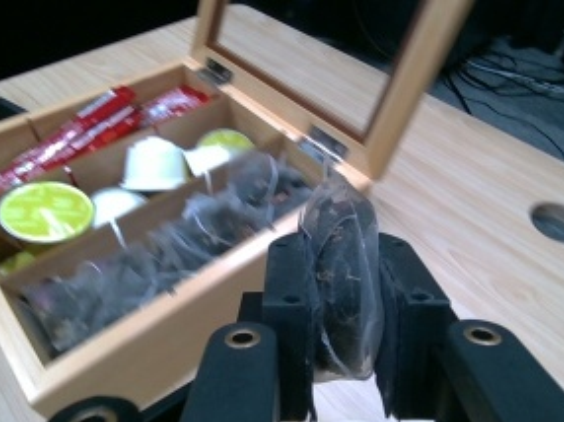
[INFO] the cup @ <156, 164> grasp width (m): 0.040
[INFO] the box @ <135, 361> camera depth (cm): 22.5
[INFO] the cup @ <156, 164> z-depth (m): 0.301
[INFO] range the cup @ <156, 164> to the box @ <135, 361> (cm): 14.0
